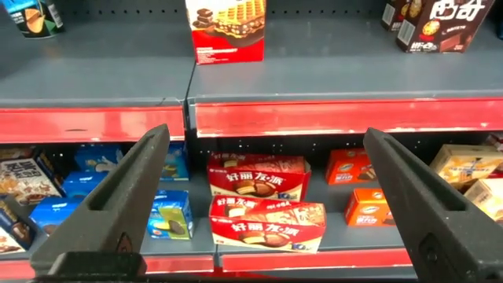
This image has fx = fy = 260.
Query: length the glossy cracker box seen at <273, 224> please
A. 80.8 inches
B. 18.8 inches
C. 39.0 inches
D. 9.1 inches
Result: D. 9.1 inches
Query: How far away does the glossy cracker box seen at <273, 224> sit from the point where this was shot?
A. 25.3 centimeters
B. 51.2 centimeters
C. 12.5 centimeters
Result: B. 51.2 centimeters
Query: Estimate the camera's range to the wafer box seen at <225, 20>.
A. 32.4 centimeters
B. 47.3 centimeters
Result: A. 32.4 centimeters
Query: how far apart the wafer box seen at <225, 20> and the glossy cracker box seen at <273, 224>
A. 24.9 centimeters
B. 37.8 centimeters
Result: B. 37.8 centimeters
